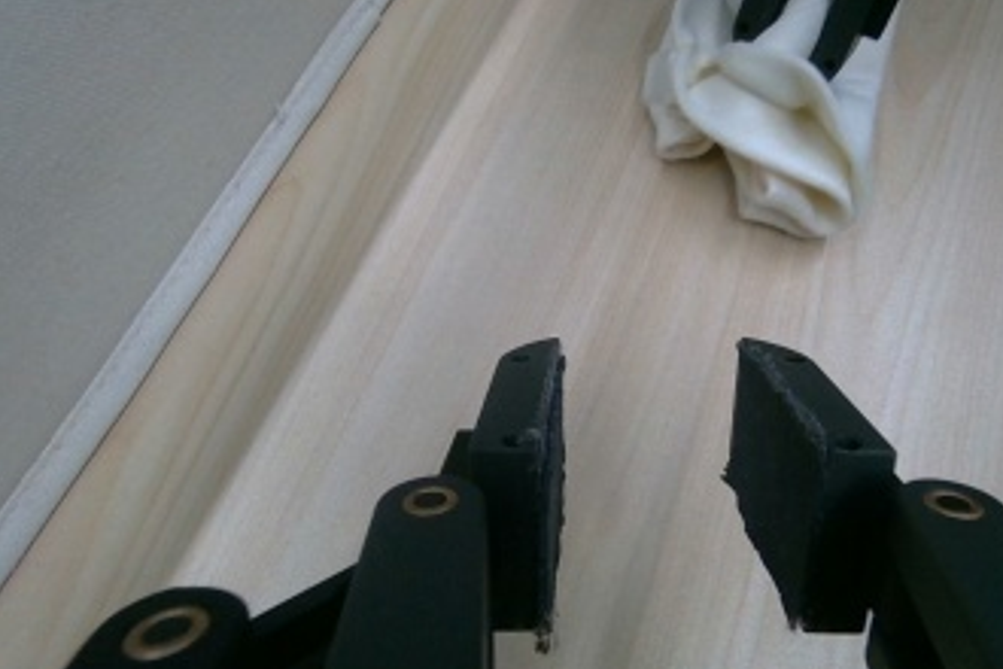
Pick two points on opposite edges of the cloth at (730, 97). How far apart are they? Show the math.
Real span ≈ 7.0 cm
Endpoints: (642, 83), (873, 120)
Span in pixels = √((873 - 642)² + (120 - 83)²) = 234 px
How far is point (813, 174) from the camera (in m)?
0.18
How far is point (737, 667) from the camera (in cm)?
15.0
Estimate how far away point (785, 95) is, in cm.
17.2
